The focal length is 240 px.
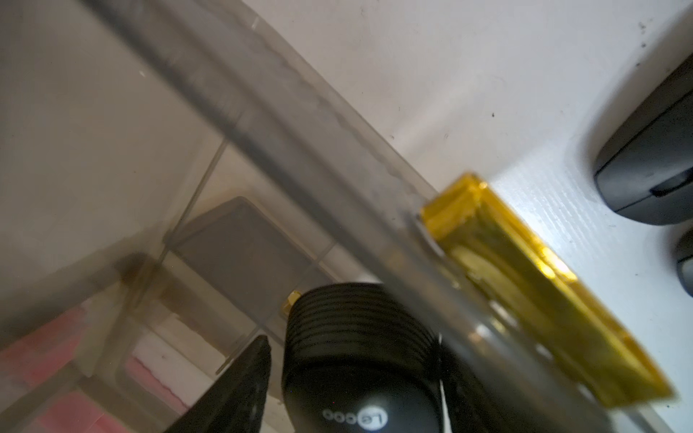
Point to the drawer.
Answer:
[240, 112]

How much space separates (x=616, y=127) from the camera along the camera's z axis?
12.9 cm

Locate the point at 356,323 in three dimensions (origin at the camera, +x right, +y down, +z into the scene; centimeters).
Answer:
(0.2, 3.2, 7.7)

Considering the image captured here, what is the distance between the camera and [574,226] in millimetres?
150

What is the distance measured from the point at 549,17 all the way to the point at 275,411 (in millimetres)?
329

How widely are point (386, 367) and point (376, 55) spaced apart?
0.484 feet

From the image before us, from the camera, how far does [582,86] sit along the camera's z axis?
0.126 m

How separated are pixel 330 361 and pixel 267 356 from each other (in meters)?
0.024

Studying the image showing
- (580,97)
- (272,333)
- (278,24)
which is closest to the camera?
(580,97)

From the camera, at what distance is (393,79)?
0.145m

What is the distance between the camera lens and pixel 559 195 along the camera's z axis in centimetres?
14.6

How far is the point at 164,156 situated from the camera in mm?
202

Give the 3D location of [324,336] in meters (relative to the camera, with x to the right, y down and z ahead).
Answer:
(-0.008, 0.036, 0.076)

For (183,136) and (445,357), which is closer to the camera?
(445,357)

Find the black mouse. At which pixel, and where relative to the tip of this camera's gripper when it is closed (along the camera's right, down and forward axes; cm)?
(356, 360), offset (0.1, -1.1, -2.4)

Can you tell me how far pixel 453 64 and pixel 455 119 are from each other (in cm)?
2.7

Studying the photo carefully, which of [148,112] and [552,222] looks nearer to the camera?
[552,222]

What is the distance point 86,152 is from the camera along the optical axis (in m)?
0.220

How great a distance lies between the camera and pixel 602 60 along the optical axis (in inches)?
4.73
